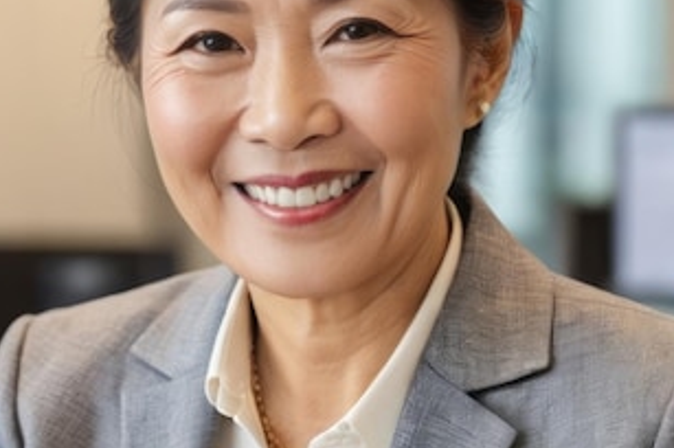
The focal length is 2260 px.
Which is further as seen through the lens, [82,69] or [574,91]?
[574,91]

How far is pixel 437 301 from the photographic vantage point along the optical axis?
1.56 metres

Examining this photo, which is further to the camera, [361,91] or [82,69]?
[82,69]

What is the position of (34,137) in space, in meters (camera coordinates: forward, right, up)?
(6.60, -0.89, 0.25)

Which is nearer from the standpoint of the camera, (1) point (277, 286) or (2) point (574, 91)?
(1) point (277, 286)

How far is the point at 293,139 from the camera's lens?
143 cm

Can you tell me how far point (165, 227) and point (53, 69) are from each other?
0.63 metres

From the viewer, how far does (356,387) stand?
61.9 inches

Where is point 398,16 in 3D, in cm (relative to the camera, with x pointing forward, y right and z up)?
(143, 4, 13)

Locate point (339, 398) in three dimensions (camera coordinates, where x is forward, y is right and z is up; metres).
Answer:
(1.58, 0.00, -0.12)

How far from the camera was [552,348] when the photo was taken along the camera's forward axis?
1.52 metres

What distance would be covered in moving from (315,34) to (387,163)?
0.10m

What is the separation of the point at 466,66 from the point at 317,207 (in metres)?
0.14

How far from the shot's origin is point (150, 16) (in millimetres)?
1523

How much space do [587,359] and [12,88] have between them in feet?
16.9

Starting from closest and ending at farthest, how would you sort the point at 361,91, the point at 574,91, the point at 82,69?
the point at 361,91 → the point at 82,69 → the point at 574,91

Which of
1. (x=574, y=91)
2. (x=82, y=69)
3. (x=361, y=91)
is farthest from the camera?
(x=574, y=91)

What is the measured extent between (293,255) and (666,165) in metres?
3.27

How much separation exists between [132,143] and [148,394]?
201 inches

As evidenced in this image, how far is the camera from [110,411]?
64.3 inches

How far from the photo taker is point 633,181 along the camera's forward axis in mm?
4714

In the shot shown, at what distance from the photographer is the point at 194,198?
1.51 m

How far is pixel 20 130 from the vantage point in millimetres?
6555
